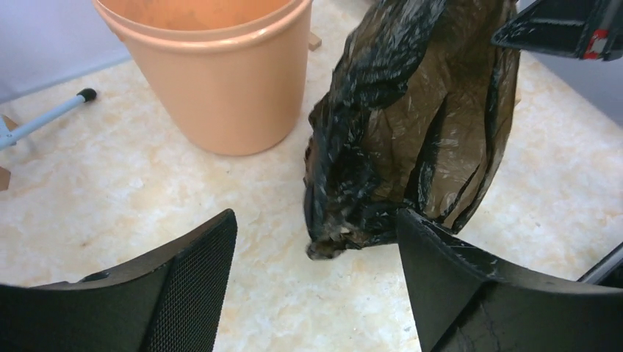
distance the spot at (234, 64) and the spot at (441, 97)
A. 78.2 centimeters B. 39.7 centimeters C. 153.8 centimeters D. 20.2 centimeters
D
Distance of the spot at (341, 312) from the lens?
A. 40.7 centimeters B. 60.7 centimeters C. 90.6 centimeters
A
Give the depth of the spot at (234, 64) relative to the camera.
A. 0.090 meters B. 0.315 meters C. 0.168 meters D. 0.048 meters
B
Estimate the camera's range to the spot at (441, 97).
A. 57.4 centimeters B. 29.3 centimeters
B
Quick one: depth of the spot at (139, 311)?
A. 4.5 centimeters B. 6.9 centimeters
B
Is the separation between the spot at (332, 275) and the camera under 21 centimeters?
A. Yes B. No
B
